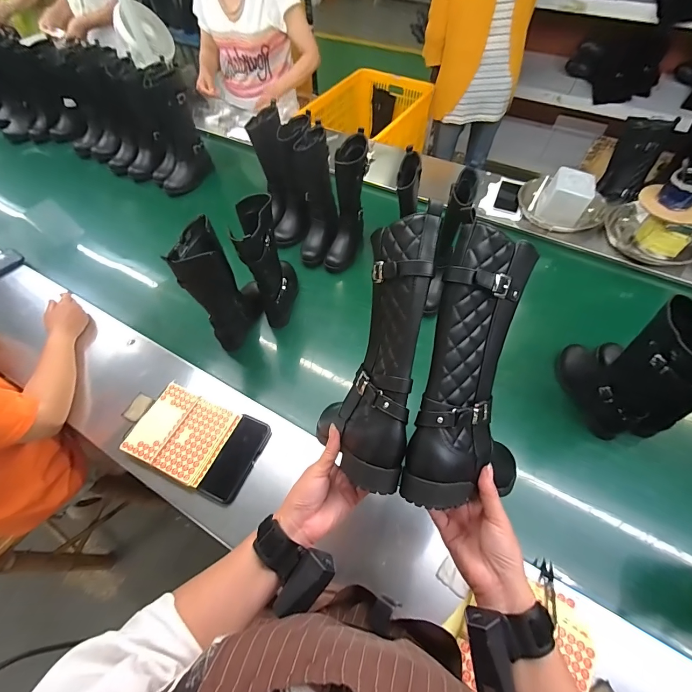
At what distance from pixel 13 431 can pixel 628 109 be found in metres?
2.453

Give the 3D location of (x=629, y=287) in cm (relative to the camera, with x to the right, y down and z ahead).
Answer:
(88.0, -18.1, 106.7)

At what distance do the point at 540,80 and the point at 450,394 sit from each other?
2308mm

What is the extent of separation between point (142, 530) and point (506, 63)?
235.7 centimetres

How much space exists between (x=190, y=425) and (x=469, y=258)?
0.630 meters

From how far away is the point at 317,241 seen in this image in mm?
1006

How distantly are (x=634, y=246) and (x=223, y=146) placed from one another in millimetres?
1609

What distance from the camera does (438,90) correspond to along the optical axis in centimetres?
158.4

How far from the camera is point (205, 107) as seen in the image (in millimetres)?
1607

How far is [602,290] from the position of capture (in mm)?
1088

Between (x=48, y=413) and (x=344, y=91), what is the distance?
1.819 metres

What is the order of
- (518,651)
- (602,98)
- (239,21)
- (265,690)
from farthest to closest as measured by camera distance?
(602,98) > (239,21) > (518,651) > (265,690)

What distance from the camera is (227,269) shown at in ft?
2.473

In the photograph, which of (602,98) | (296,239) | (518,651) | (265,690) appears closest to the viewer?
(265,690)

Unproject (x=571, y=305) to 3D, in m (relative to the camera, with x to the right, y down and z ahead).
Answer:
(0.725, -0.131, 1.103)

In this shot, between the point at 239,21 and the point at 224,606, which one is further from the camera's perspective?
the point at 239,21

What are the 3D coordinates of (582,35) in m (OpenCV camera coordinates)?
(1.213, -1.592, 1.761)

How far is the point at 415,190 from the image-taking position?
30.84 inches

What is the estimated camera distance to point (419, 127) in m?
1.654

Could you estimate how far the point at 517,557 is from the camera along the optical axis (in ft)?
1.152

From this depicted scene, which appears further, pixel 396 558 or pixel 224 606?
pixel 396 558

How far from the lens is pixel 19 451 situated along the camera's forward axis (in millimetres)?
760

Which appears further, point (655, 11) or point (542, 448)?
point (655, 11)
